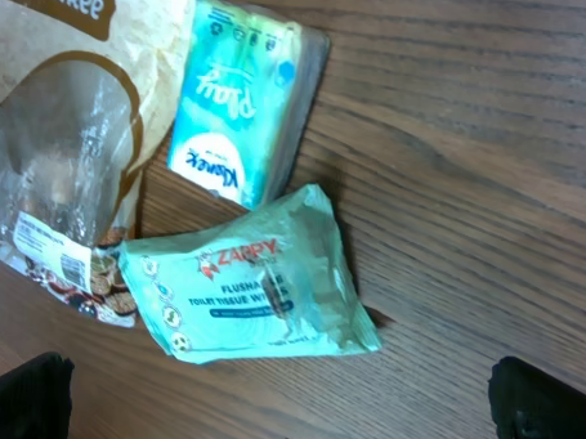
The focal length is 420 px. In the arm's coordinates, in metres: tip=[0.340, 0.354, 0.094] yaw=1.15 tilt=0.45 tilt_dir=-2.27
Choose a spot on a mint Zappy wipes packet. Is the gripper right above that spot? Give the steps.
Mint Zappy wipes packet: pixel (241, 287)
Going straight down, the gripper lands at: (388, 241)
Gap right in the picture ≈ -0.058 m
Gap up in the picture ≈ -0.023 m
Picture right, in the arm's axes = (cos(yaw), sin(yaw)) = (cos(1.15), sin(1.15)) = (0.408, 0.913)
Picture up, in the arm's axes = (-sin(yaw), cos(yaw)) = (-0.913, 0.408)
Move = gap right × picture right + gap up × picture up = -0.058 × (0.408, 0.913) + (-0.023) × (-0.913, 0.408) = (-0.003, -0.062) m
Goal = tip + move = (0.340, 0.354) + (-0.003, -0.062) = (0.337, 0.292) m
Distance to move = √((-0.003)² + (-0.062)²) = 0.062 m
Lined up (within 0.02 m)? 0.062 ≥ 0.02, so no
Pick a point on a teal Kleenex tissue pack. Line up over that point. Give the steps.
Teal Kleenex tissue pack: pixel (256, 59)
Going straight down, the gripper lands at: (388, 241)
Gap right in the picture ≈ -0.049 m
Gap up in the picture ≈ 0.073 m
Picture right, in the arm's axes = (cos(yaw), sin(yaw)) = (cos(1.15), sin(1.15)) = (0.408, 0.913)
Picture up, in the arm's axes = (-sin(yaw), cos(yaw)) = (-0.913, 0.408)
Move = gap right × picture right + gap up × picture up = -0.049 × (0.408, 0.913) + 0.073 × (-0.913, 0.408) = (-0.087, -0.015) m
Goal = tip + move = (0.340, 0.354) + (-0.087, -0.015) = (0.253, 0.339) m
Distance to move = √((-0.087)² + (-0.015)²) = 0.088 m
Lined up to begin with (within 0.02 m)? 0.088 ≥ 0.02, so no
